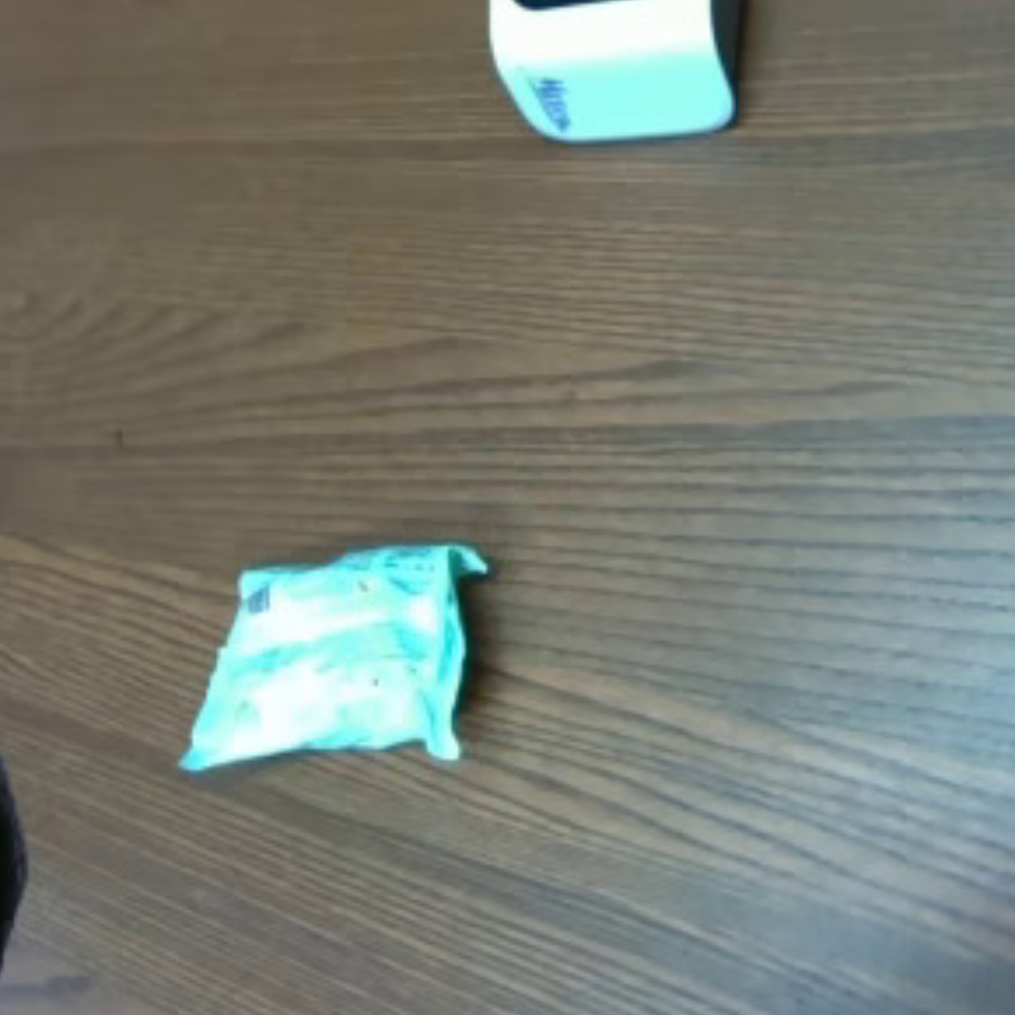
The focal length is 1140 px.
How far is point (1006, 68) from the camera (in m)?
0.414
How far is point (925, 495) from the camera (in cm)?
37.9
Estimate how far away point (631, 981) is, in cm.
37.0
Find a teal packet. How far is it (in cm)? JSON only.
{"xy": [341, 652], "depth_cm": 41.8}
